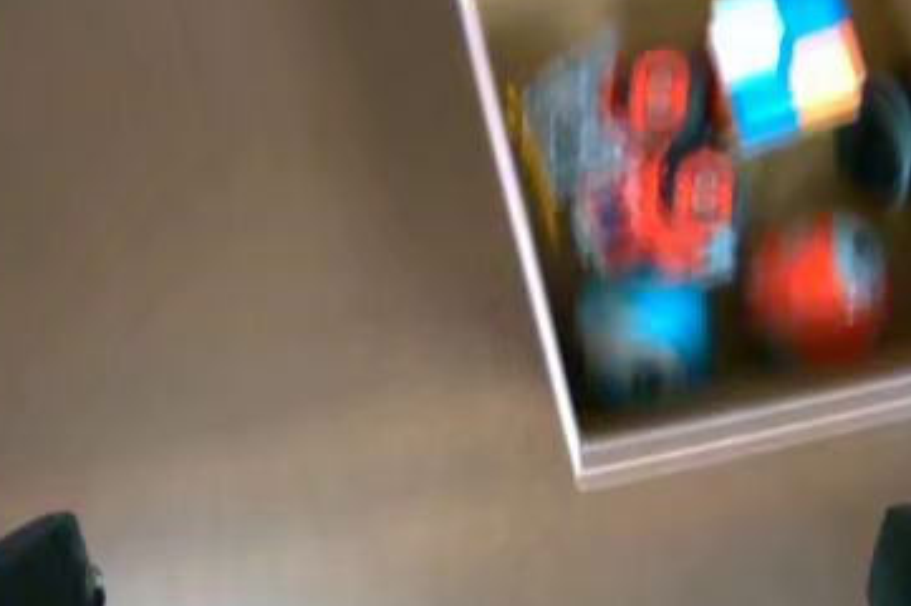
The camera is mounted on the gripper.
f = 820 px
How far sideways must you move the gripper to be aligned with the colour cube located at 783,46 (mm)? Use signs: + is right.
117
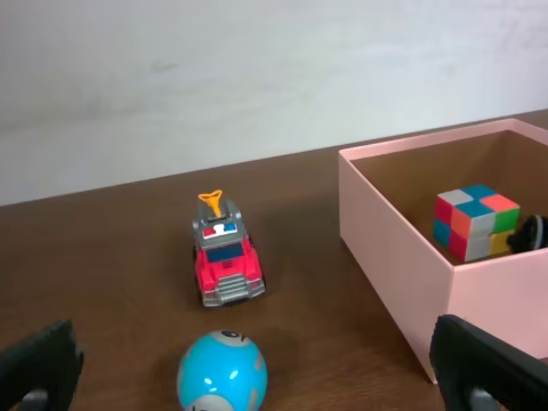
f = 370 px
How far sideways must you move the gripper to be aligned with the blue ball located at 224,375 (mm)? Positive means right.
-20
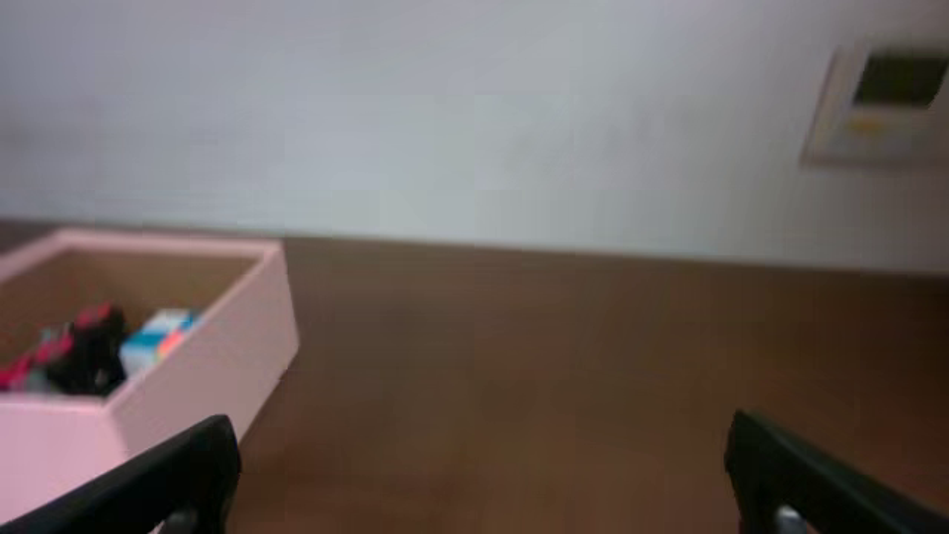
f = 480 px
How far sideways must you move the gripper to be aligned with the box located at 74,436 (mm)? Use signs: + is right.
-184
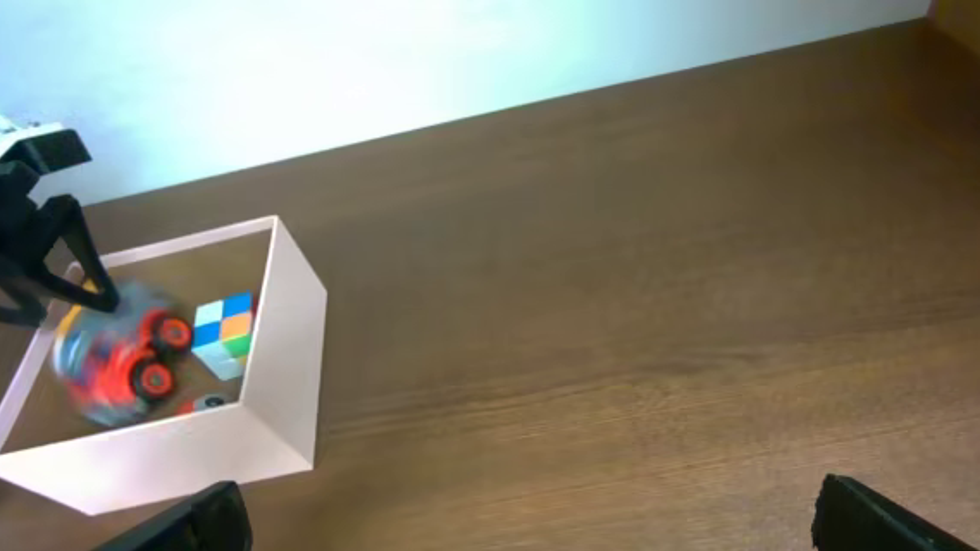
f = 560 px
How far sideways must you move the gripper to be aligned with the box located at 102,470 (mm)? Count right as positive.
-291
